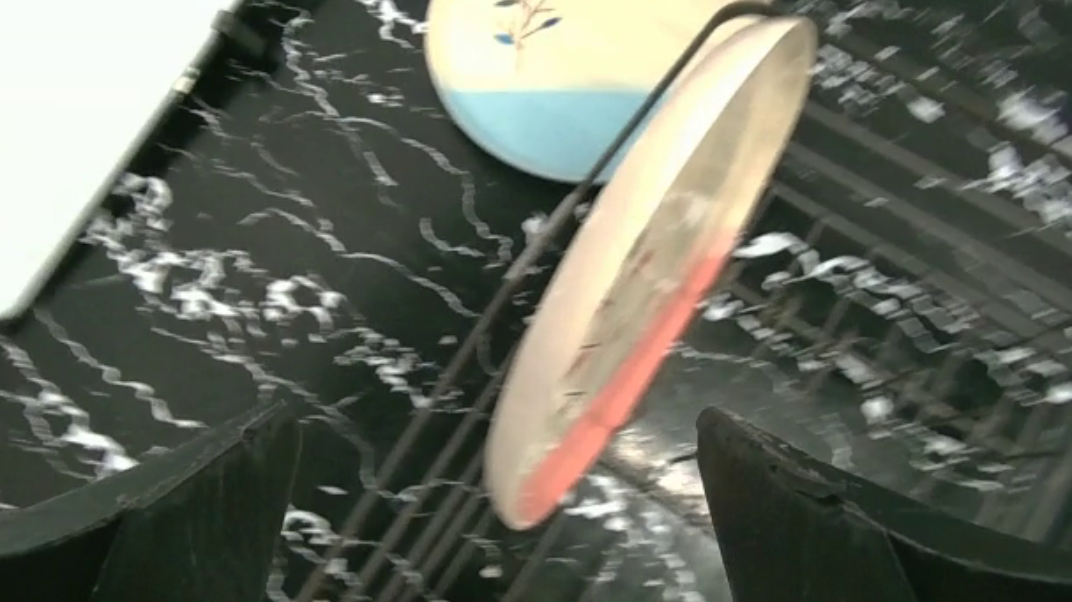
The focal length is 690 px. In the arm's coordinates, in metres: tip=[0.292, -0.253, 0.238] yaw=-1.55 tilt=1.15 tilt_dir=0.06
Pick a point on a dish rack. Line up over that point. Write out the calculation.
Dish rack: pixel (952, 373)
Spot straight below the gripper: (515, 454)
Offset right in the picture ≈ 0.223 m
Offset up in the picture ≈ 0.062 m
Picture right, in the arm's axes = (cos(yaw), sin(yaw)) = (cos(-1.55), sin(-1.55)) = (0.021, -1.000)
Picture up, in the arm's axes = (-sin(yaw), cos(yaw)) = (1.000, 0.021)
Move = offset right × picture right + offset up × picture up = 0.223 × (0.021, -1.000) + 0.062 × (1.000, 0.021) = (0.067, -0.222) m
Target = tip + move = (0.292, -0.253) + (0.067, -0.222) = (0.359, -0.475) m
Length of the move = √(0.067² + (-0.222)²) = 0.232 m
Lined up already (within 0.02 m)? 0.232 ≥ 0.02, so no
